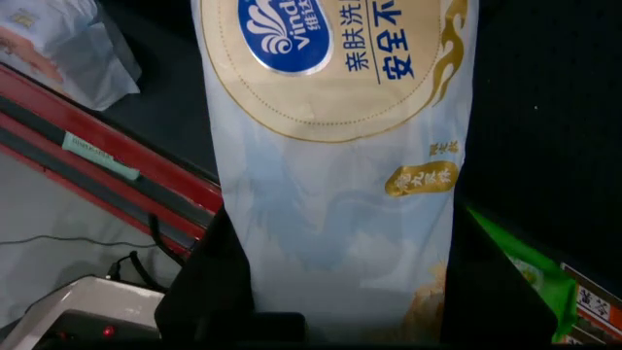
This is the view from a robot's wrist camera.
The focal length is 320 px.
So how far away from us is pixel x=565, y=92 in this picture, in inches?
15.8 inches
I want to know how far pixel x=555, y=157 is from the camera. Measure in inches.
17.7 inches
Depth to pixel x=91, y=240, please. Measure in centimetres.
109.3 centimetres
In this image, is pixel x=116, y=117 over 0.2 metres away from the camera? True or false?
True
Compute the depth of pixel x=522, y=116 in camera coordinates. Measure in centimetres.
44.6 centimetres
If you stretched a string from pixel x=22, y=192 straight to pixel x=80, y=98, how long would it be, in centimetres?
108.7 centimetres
